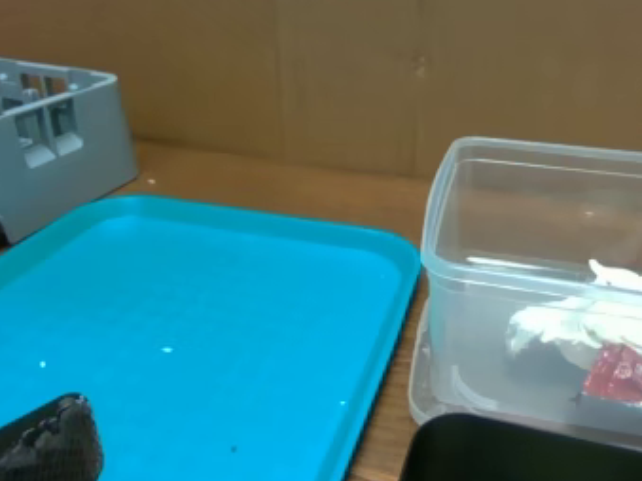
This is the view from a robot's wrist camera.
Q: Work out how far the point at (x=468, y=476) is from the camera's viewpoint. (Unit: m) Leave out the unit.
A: 0.30
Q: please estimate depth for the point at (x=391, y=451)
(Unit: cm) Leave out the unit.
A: 33
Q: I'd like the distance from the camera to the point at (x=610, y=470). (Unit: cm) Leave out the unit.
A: 27
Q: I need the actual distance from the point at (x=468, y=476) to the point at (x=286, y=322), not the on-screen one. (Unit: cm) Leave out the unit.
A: 17
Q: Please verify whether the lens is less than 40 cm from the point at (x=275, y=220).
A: No.
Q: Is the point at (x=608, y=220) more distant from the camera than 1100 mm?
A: No.
